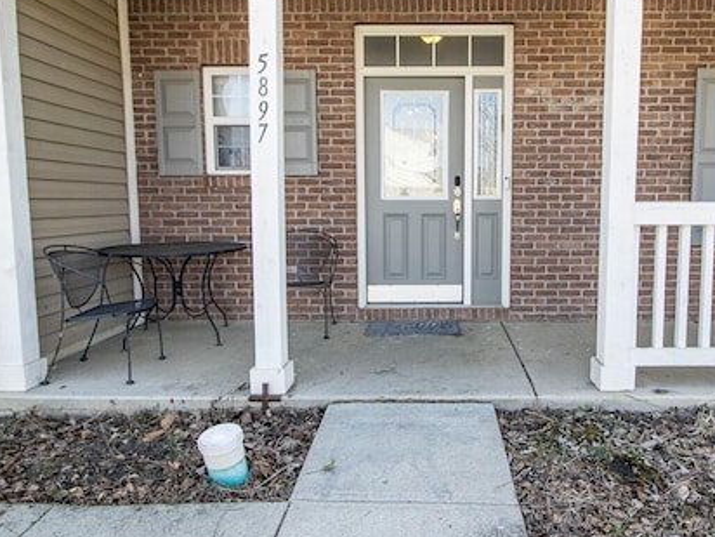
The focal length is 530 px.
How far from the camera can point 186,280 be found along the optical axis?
470 cm

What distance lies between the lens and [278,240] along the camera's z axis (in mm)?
3023

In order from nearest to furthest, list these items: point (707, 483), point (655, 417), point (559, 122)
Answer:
point (707, 483), point (655, 417), point (559, 122)

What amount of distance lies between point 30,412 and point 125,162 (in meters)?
2.15

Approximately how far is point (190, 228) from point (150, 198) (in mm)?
415

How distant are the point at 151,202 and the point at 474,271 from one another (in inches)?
111

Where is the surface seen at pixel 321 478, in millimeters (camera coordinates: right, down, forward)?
(-145, 927, 2439)

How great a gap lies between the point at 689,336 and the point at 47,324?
4.60m

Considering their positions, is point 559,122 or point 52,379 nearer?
point 52,379

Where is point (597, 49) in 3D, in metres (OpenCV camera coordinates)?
(1.99, -1.81, 4.06)

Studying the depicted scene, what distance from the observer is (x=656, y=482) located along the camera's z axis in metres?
2.29

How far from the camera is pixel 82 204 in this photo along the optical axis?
4031 mm

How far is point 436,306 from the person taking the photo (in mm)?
4527

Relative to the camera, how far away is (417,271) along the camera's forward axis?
457cm

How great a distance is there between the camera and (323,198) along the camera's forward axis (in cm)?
448

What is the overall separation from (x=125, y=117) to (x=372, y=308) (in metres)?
2.60

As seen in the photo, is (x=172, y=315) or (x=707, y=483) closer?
(x=707, y=483)

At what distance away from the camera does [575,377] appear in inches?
125

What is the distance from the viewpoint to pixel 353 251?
4.53 m

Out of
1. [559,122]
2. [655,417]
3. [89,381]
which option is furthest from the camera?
[559,122]

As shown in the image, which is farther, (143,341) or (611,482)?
(143,341)

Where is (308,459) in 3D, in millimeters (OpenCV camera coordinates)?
(-219, 891, 2584)

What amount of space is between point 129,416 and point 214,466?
3.26 feet
